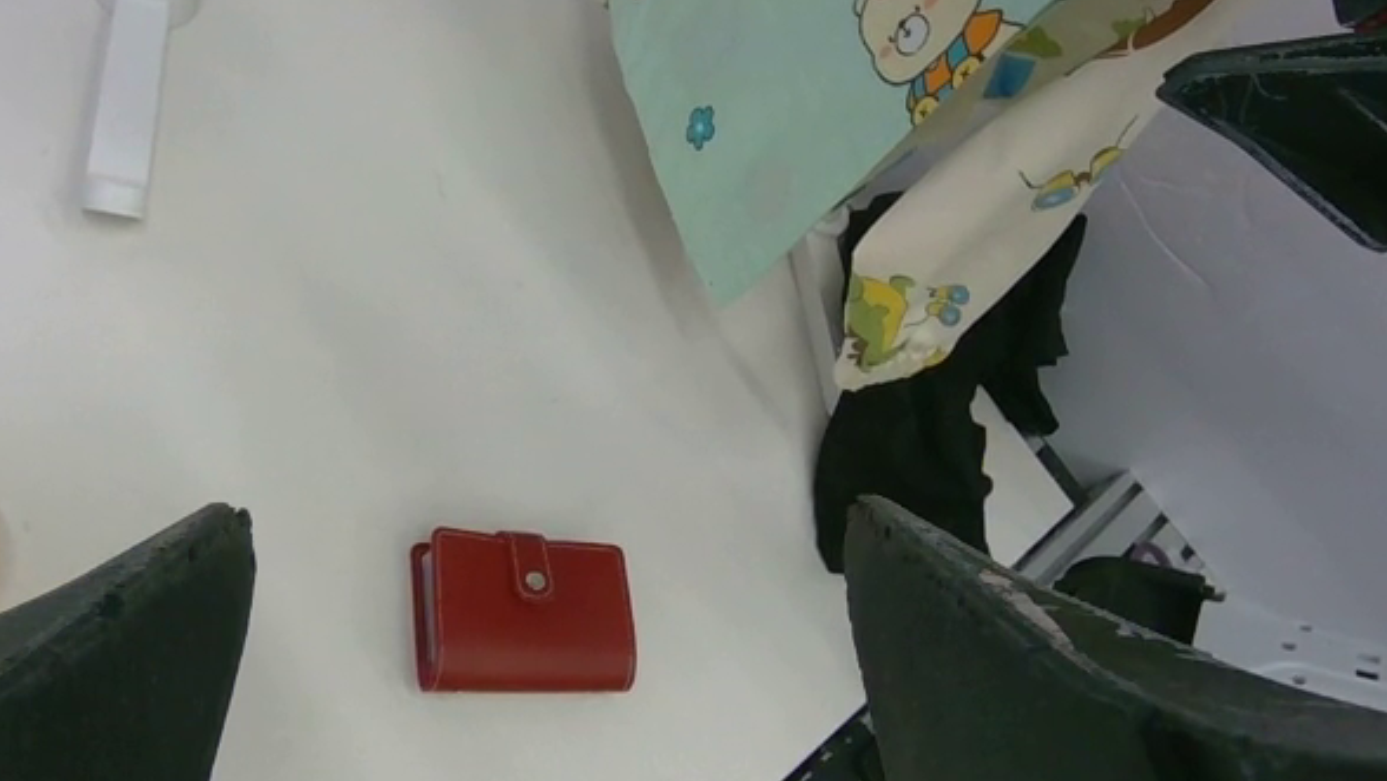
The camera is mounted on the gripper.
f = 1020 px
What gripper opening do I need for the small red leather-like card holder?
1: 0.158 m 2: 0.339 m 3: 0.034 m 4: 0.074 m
4
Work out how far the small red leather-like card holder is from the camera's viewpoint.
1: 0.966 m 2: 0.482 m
2
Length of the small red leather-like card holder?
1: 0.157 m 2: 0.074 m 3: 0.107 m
3
